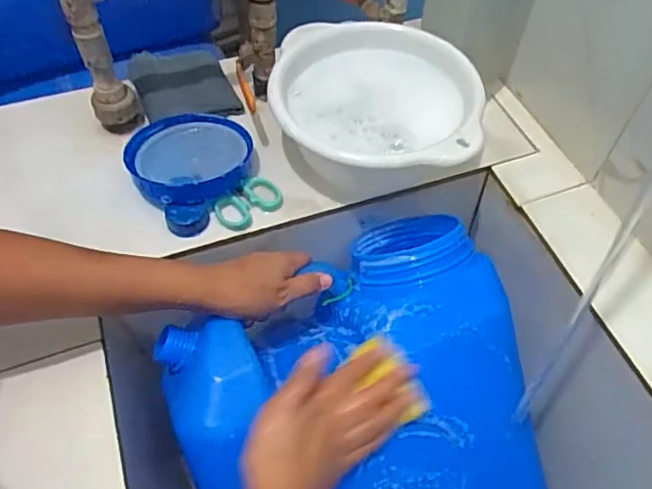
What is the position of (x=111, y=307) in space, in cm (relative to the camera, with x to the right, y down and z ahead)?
(-16.0, 4.8, 41.9)

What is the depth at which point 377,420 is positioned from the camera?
1.447ft

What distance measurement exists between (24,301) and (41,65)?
1.852 feet

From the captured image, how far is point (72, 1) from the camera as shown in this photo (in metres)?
0.488

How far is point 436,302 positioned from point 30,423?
1.139ft

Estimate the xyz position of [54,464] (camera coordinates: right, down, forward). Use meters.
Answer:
(-0.215, 0.174, 0.442)

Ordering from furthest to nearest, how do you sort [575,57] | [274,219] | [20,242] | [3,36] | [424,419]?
[3,36], [575,57], [274,219], [424,419], [20,242]

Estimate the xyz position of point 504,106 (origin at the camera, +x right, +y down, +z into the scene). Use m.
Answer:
(0.208, -0.161, 0.653)

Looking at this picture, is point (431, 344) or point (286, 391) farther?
point (431, 344)

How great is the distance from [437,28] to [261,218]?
268 millimetres

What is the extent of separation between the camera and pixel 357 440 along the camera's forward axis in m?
0.432

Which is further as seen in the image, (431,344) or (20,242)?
(431,344)

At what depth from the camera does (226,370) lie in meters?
0.444

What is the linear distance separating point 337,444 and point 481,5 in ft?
1.424

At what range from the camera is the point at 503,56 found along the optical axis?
2.047ft

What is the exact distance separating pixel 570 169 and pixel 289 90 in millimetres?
307

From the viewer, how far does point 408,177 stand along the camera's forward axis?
57.0cm

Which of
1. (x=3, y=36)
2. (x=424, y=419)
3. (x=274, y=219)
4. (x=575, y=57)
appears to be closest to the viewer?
(x=424, y=419)

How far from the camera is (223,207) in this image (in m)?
0.556

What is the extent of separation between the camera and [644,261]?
20.50 inches

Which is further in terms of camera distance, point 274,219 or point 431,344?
point 274,219

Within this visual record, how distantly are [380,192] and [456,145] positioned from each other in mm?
103

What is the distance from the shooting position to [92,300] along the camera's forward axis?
41.0 centimetres
